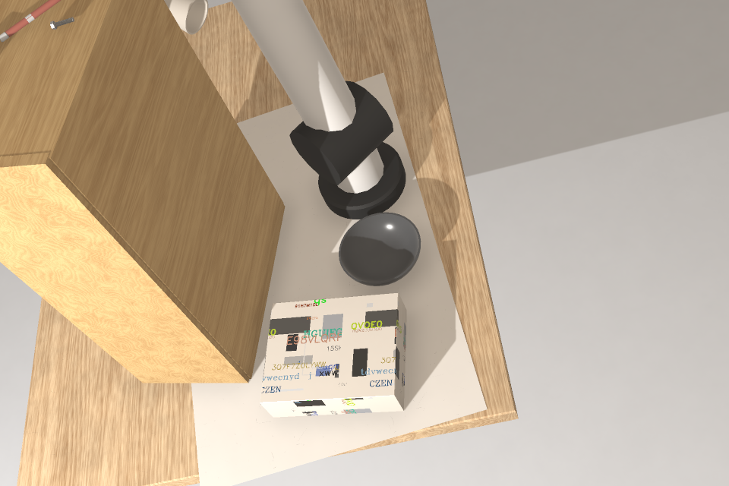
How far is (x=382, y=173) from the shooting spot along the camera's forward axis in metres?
1.351

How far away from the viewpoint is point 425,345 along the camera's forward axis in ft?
3.976

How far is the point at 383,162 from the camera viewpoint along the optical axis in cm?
136.7

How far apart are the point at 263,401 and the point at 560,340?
922mm

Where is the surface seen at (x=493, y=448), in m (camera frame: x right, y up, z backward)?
(0.274, -0.434, -1.800)

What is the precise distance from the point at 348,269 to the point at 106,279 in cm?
38.9

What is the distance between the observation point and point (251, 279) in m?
1.274

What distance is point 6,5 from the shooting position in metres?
0.992

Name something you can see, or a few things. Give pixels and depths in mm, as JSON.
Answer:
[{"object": "bowl", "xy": [380, 249], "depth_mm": 1316}]

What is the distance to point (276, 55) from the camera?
1135 mm

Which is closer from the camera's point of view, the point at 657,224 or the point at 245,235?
the point at 245,235

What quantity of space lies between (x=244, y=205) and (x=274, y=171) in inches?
8.57

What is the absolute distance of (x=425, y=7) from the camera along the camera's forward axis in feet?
5.212

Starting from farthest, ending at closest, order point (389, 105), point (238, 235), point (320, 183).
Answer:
point (389, 105) > point (320, 183) > point (238, 235)

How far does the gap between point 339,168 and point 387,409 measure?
0.352 m

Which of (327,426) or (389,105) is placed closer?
(327,426)

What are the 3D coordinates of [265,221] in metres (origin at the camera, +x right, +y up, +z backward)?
(-0.155, 0.034, -1.335)

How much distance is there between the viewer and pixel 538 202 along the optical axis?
210.2cm
